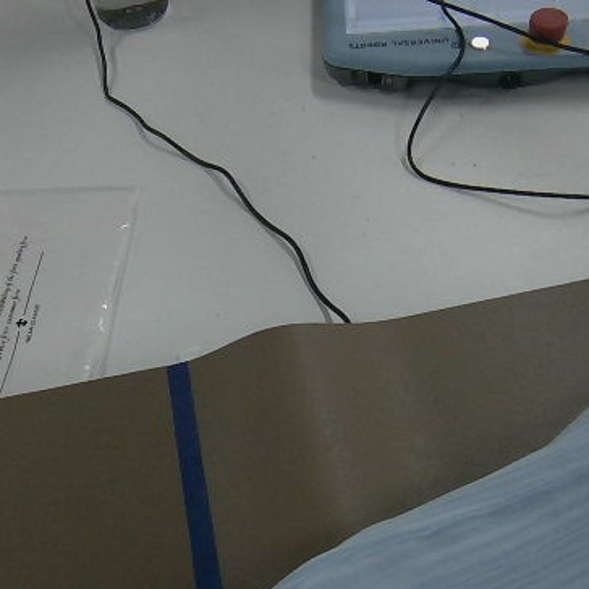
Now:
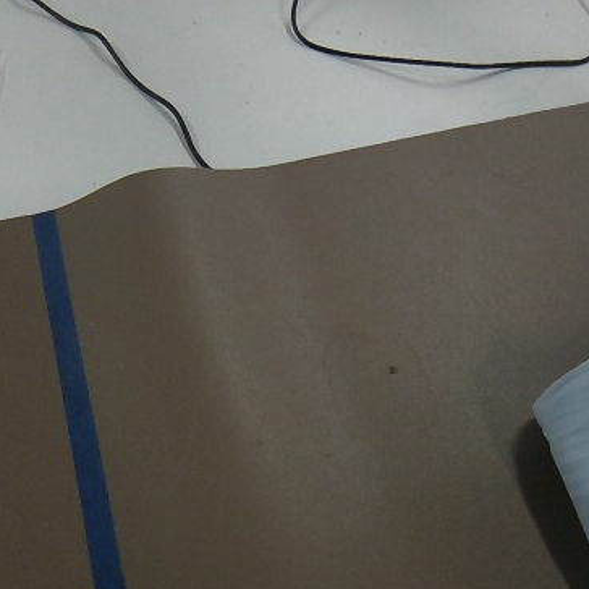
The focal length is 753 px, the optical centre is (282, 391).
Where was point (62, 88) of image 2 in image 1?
[190, 222]
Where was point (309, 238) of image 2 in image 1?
[433, 393]
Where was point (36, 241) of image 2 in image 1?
[170, 393]
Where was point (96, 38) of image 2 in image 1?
[222, 174]
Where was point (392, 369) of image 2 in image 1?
hidden
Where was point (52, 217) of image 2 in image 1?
[185, 369]
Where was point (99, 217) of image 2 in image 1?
[229, 369]
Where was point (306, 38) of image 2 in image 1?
[422, 171]
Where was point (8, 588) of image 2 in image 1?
out of view
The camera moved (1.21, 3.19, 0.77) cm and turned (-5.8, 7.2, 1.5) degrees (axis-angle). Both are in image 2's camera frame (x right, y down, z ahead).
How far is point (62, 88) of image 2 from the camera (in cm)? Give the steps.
In image 1: (190, 222)
Lens distortion: small
Without the rotation = (190, 222) rotated by (5.8, -7.2, -1.5) degrees = (82, 138)
Parallax in y = 138 - 88 = 50 px
Pixels from centre = 138 - 391 = -253 px
Depth = (focal length · move down - pixels from centre · move ahead) / parallax = (753 · 3.19 - (-253) · 0.77) / 50 = (2402.07 - (-194.81)) / 50 = 2596.88 / 50 = 51.9 cm
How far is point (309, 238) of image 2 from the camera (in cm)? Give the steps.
In image 1: (433, 393)
Lens distortion: small
Without the rotation = (433, 393) rotated by (5.8, -7.2, -1.5) degrees = (336, 314)
Parallax in y = 314 - 238 = 76 px
Pixels from centre = 314 - 391 = -77 px
Depth = (focal length · move down - pixels from centre · move ahead) / parallax = (753 · 3.19 - (-77) · 0.77) / 76 = (2402.07 - (-59.29)) / 76 = 2461.36 / 76 = 32.4 cm
